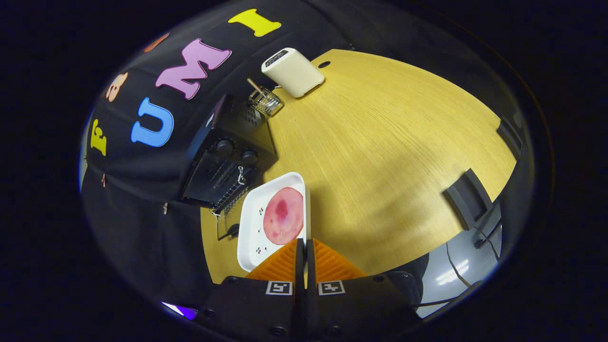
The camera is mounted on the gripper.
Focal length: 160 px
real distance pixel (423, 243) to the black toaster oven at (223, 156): 41.9 centimetres
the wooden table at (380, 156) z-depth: 24.0 centimetres
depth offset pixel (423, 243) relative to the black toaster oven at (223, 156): -15.7 centimetres
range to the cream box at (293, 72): 33.3 centimetres
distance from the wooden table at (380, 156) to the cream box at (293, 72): 34.5 centimetres
